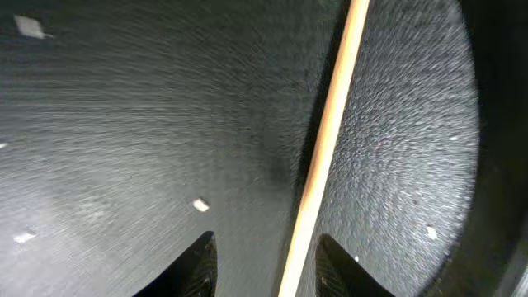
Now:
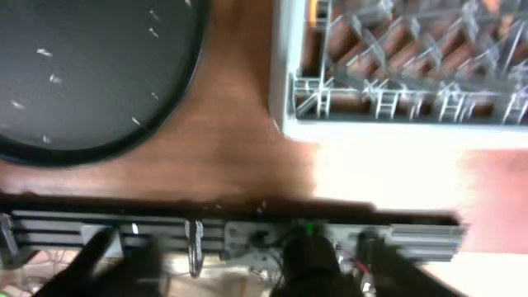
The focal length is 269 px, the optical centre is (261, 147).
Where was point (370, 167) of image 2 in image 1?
out of view
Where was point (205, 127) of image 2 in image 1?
out of view
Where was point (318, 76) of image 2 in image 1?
out of view
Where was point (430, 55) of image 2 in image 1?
out of view
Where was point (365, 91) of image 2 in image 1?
out of view
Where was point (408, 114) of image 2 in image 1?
out of view
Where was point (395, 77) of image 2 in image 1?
out of view
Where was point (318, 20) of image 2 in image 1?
out of view
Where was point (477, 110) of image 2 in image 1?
out of view
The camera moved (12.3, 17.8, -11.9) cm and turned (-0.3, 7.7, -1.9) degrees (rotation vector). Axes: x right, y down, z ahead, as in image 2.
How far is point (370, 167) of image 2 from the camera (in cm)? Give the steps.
In image 1: out of view, so can't triangulate
Estimated depth ≈ 30.8 cm
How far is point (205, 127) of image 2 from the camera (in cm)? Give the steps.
In image 1: out of view, so can't triangulate
Estimated depth ≈ 29.2 cm
